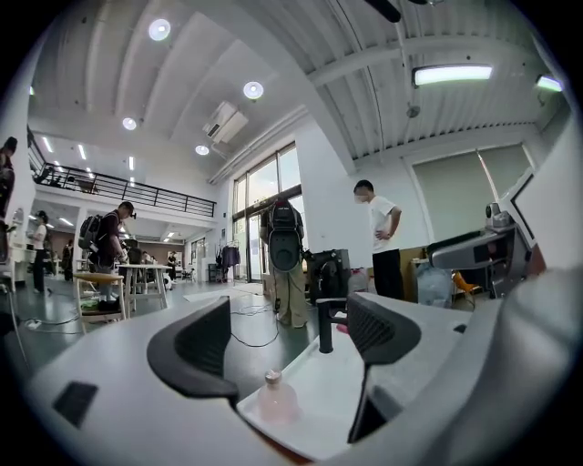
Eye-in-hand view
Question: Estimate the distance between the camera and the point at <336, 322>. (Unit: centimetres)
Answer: 34.5cm.

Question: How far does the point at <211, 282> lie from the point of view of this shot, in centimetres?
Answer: 464.6cm.

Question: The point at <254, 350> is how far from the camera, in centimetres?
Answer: 95.3cm.

